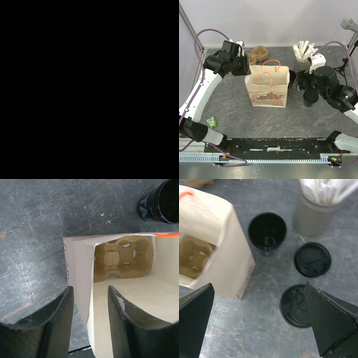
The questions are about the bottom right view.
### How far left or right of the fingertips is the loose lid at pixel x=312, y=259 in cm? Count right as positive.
+13.8

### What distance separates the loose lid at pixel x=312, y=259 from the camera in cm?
42.4

